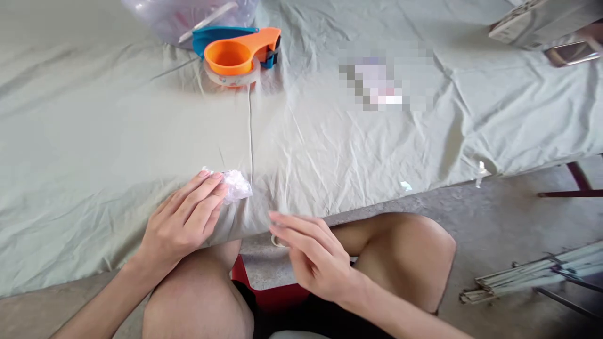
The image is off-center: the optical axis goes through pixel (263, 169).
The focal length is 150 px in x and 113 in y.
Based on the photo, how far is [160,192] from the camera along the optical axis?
242 mm

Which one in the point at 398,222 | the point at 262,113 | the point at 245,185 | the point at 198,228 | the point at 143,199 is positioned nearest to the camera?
the point at 198,228

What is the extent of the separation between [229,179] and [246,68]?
0.26m

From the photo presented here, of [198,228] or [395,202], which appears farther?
[395,202]

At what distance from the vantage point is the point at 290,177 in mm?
269

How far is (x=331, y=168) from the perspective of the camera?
283 mm

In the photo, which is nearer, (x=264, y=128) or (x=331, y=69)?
(x=264, y=128)

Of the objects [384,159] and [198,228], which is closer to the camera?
[198,228]

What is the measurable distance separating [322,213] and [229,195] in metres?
0.17

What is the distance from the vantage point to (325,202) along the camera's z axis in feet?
0.88

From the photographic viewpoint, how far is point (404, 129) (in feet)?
1.05

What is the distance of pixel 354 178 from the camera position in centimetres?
28.4

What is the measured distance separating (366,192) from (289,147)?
184 millimetres

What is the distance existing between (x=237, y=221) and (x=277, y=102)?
306mm

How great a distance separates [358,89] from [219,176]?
15.46 inches

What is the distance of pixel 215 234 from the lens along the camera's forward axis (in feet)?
0.77

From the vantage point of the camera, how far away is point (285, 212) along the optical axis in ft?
0.83

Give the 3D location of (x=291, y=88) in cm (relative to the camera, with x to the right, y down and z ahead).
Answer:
(5.8, -22.5, 31.0)

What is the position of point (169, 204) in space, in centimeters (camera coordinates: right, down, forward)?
(-10.8, 5.2, 16.9)

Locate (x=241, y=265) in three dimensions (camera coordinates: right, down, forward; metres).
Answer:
(-0.090, 0.500, 0.592)

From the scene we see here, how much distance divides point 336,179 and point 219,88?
1.077 feet

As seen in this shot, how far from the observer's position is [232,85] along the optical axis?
0.881ft

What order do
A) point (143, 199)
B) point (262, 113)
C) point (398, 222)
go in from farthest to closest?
point (398, 222) → point (262, 113) → point (143, 199)
